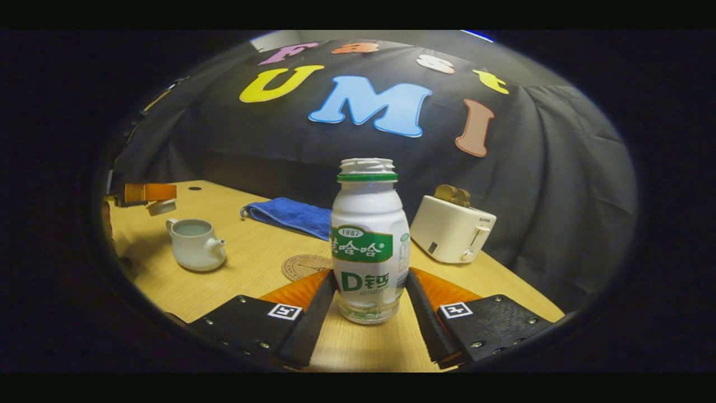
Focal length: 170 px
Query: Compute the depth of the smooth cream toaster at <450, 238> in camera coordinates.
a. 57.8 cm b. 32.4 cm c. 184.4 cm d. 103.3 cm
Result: b
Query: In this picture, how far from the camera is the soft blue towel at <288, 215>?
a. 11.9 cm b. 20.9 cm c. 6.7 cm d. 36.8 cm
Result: d
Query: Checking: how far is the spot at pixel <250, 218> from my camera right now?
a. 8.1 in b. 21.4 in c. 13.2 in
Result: c
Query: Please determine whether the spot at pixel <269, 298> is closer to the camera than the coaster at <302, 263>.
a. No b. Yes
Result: b
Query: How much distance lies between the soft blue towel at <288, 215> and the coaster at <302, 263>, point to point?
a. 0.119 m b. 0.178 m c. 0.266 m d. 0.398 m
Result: b
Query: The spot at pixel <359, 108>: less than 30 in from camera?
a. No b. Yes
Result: b
